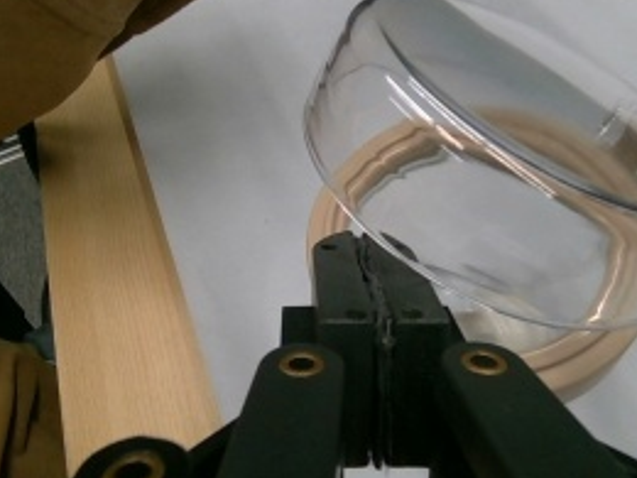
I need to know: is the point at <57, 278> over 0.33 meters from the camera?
Nope
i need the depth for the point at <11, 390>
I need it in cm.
22.8 centimeters
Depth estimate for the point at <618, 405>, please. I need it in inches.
7.3 inches
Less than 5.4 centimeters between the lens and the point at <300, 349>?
Nope
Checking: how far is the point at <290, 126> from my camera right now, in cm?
27.5 centimeters
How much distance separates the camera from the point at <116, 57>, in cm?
32.5 centimeters
